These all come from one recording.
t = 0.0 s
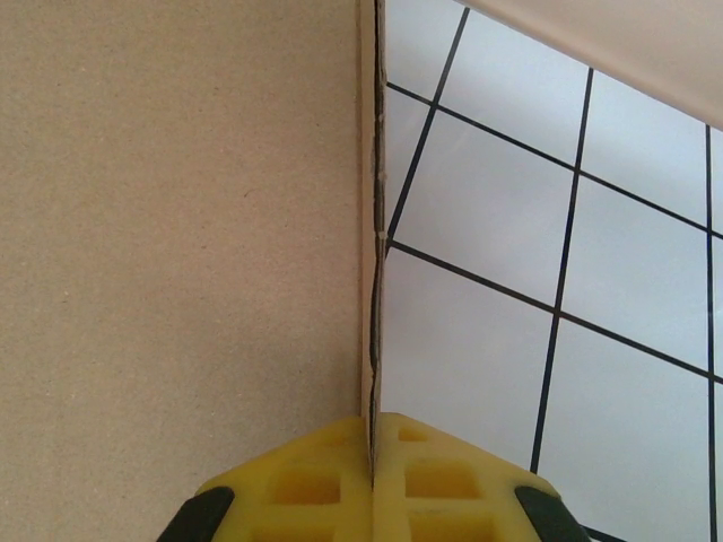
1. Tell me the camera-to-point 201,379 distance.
~16.0 cm.
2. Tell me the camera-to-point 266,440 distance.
~15.6 cm.
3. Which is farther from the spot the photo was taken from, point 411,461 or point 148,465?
Point 148,465.
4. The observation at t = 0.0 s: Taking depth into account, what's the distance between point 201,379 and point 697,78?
~39.7 cm.
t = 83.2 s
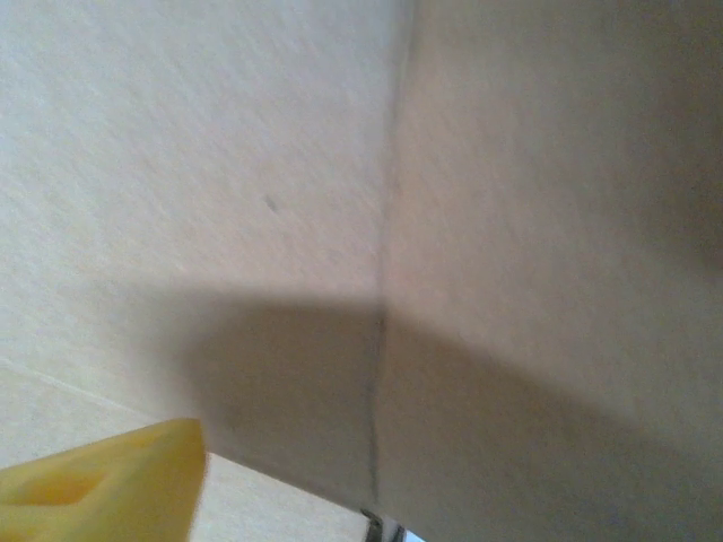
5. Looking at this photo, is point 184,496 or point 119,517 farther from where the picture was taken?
Point 184,496.
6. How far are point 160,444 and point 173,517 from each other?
~1.5 cm.
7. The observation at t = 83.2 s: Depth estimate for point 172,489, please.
~8.1 cm.
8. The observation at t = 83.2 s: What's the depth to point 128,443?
~8.0 cm.
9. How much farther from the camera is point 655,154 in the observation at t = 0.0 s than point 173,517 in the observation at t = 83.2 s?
22.3 cm.
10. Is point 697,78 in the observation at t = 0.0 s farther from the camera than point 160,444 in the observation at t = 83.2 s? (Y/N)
Y.
